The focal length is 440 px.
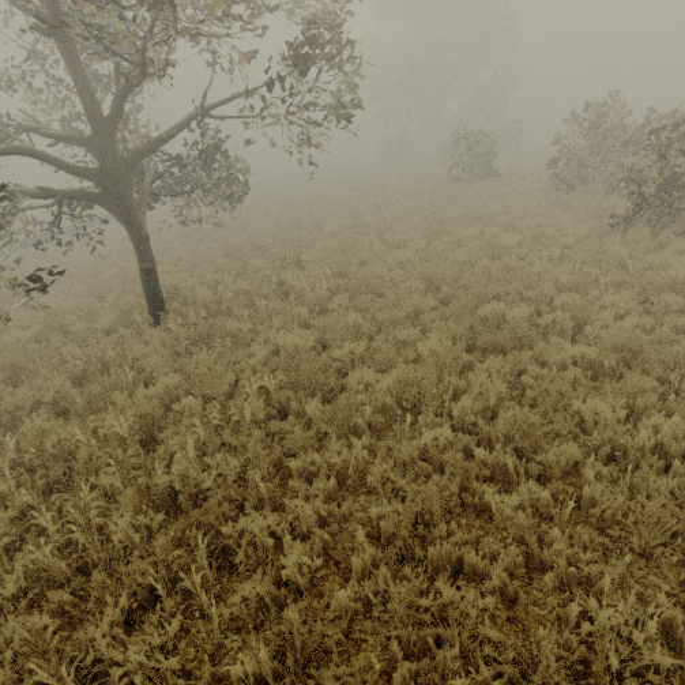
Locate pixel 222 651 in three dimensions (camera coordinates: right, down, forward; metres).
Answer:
(-1.02, 2.64, 3.70)

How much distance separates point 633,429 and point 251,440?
4.47 meters

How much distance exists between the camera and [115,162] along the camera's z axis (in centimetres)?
961

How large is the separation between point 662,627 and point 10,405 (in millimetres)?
9107

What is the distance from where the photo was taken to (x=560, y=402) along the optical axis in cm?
560

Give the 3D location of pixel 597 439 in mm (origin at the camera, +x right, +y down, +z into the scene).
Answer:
(2939, 1118, 4978)

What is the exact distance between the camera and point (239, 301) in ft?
37.2

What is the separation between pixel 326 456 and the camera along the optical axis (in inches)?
202

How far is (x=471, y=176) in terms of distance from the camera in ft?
83.3

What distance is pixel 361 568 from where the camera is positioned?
394cm

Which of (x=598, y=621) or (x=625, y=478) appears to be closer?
(x=598, y=621)

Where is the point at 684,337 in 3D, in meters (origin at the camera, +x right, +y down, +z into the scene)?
(5.38, -0.08, 6.79)

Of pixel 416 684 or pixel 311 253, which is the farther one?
pixel 311 253

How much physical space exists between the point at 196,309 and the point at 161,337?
3.20 feet

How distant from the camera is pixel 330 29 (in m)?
8.91

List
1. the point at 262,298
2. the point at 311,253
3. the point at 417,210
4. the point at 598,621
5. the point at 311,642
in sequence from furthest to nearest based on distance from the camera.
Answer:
the point at 417,210
the point at 311,253
the point at 262,298
the point at 311,642
the point at 598,621

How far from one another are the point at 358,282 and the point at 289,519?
702 centimetres

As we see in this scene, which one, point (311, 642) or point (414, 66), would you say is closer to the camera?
point (311, 642)

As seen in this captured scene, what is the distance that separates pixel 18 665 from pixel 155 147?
9.33 meters

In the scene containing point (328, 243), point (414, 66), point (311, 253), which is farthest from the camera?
point (414, 66)

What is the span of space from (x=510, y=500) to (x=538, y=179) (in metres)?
20.0

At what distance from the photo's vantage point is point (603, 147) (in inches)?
680
